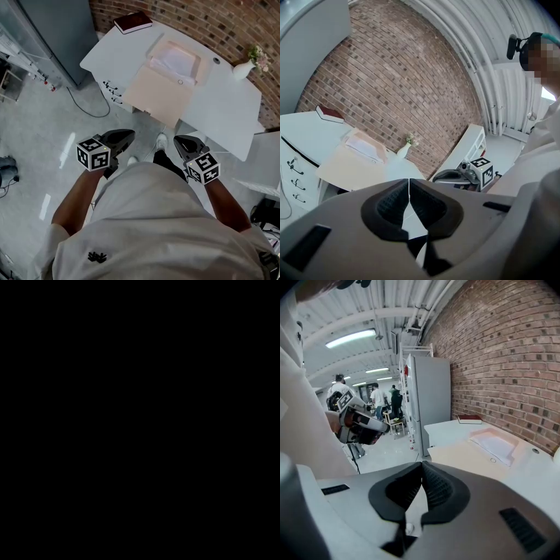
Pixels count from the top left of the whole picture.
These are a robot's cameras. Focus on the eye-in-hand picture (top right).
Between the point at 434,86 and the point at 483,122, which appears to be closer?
the point at 434,86

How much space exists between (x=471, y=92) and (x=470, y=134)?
88.2 centimetres

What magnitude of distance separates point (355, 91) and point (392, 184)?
98.4 cm

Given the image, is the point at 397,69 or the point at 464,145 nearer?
the point at 397,69

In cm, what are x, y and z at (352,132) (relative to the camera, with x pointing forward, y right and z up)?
(49.1, -49.3, 5.6)

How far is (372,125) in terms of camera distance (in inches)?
32.60

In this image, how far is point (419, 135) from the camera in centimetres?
119.2

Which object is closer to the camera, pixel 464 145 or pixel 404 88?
pixel 404 88

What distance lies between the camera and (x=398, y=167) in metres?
0.744

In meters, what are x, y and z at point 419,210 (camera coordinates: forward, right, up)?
(0.084, 0.001, -0.086)

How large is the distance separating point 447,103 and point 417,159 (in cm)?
103.9

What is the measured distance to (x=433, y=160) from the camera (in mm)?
1548

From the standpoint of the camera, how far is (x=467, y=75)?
1327 millimetres

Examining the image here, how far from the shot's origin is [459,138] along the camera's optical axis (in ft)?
5.740

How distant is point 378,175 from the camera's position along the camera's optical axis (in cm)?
42.6

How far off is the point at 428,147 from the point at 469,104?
1.291 m

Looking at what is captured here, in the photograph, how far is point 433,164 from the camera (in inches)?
62.65
